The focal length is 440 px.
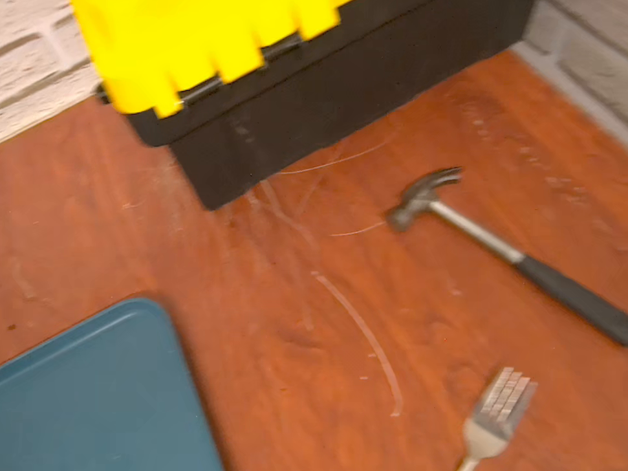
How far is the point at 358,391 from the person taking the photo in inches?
11.65

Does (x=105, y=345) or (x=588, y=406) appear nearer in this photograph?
(x=588, y=406)

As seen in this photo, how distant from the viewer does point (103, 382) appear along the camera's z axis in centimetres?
32.1

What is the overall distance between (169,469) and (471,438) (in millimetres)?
201

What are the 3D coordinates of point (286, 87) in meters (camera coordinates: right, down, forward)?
(-0.021, -0.095, 0.312)

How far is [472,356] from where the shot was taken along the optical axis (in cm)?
29.9

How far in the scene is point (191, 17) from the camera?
9.93 inches

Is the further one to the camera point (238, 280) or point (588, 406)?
point (238, 280)

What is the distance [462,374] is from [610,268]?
12.9cm

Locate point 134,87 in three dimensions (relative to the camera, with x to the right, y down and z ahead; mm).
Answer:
(-106, -80, 256)

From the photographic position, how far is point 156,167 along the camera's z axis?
43.6cm

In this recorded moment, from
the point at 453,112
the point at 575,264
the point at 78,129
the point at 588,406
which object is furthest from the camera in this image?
the point at 78,129

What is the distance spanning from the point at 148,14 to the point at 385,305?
0.231m

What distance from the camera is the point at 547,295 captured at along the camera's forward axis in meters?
0.316

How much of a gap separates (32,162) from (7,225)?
8.1cm

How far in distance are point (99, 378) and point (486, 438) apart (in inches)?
11.06

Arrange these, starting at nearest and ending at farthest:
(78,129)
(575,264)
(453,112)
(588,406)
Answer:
(588,406)
(575,264)
(453,112)
(78,129)

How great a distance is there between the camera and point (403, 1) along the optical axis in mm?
307

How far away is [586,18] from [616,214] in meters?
0.179

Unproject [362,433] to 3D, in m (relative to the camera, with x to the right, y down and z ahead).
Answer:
(0.031, 0.123, 0.282)

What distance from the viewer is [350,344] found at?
12.36 inches

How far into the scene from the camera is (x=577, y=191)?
1.165 ft

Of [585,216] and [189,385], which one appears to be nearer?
[189,385]
